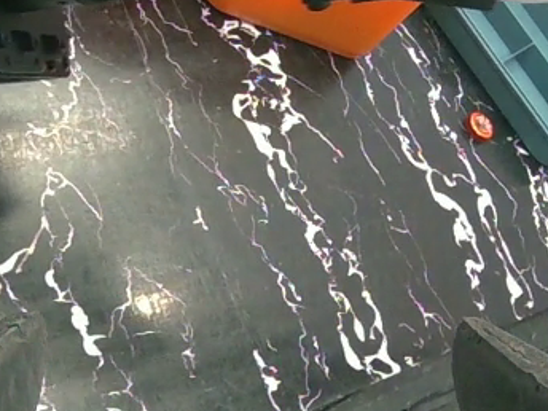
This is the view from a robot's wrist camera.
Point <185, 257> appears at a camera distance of 41 centimetres.
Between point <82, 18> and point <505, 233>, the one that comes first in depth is point <82, 18>.
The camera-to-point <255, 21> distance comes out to 52 centimetres.
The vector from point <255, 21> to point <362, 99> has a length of 10 centimetres.
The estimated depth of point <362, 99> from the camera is 55 centimetres.
